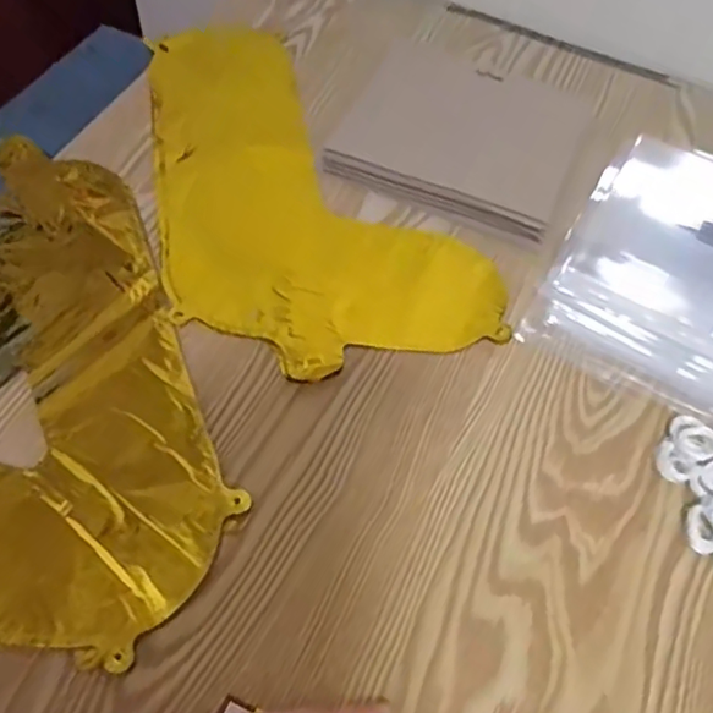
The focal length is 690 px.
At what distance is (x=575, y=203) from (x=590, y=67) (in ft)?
0.721

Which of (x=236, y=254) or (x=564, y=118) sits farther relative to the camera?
(x=564, y=118)

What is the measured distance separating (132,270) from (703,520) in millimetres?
429

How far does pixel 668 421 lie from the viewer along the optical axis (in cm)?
48.4

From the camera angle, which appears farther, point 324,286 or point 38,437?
point 324,286

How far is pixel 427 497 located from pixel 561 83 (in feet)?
1.513

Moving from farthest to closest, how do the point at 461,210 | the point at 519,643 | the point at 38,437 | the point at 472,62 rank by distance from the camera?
the point at 472,62 → the point at 461,210 → the point at 38,437 → the point at 519,643

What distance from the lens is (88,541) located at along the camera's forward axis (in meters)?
0.407

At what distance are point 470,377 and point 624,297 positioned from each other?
0.150 metres

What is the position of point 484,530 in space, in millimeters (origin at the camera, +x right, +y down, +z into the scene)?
(79, 108, 435)

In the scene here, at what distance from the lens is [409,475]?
1.483 ft

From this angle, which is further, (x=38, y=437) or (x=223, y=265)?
(x=223, y=265)

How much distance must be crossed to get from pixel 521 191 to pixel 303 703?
0.427 metres

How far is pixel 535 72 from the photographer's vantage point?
2.284 ft

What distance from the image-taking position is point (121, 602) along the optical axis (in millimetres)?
389

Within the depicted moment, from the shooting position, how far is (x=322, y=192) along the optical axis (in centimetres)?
58.7

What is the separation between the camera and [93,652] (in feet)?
1.241

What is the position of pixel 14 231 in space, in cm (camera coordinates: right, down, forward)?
(-26.7, -9.7, 53.1)

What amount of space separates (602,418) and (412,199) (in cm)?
23.7

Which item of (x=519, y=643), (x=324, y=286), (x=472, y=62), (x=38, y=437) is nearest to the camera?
(x=519, y=643)

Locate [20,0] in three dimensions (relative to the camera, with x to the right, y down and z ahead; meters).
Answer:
(-0.496, -0.525, 1.004)

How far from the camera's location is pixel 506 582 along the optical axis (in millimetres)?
416

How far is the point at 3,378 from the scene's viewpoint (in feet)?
1.516
